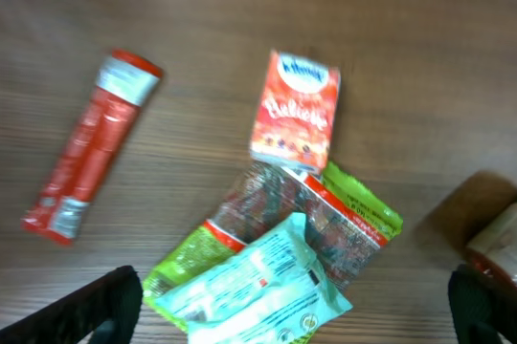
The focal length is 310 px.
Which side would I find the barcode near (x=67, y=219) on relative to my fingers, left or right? Left
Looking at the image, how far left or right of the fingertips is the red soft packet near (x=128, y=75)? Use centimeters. 11.6 cm left
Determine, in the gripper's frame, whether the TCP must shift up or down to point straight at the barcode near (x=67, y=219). Down
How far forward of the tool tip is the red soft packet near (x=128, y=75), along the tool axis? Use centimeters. 15.1 cm
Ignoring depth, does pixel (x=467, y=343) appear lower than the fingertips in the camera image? Yes
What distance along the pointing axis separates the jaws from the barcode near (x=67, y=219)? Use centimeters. 12.0 cm
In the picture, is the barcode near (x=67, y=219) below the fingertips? No
